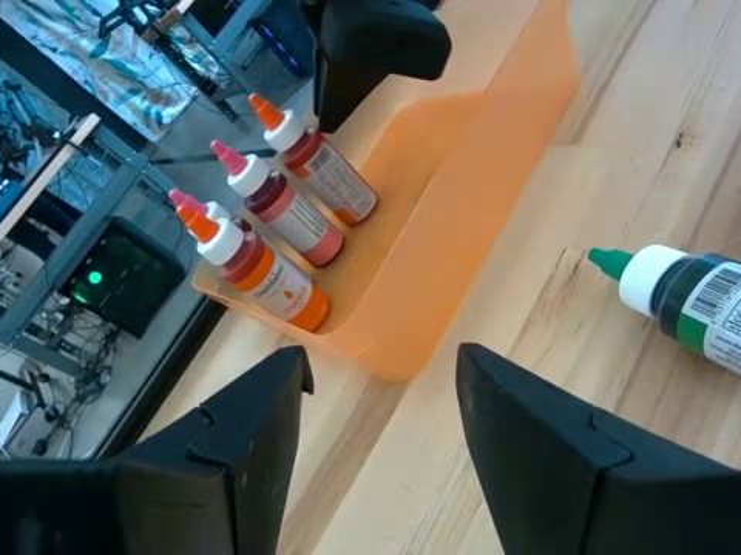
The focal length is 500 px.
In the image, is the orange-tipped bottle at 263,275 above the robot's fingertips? Yes.
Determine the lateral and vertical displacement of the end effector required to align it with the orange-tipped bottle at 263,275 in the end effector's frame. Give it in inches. It's 2.2 in to the left and 1.8 in down.
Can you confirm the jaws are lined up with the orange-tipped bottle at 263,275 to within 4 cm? No.
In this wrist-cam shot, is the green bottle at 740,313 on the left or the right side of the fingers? Right.
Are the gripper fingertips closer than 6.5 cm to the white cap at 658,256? No.
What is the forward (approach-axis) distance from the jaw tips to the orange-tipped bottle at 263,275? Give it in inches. Close to 7.7 in.
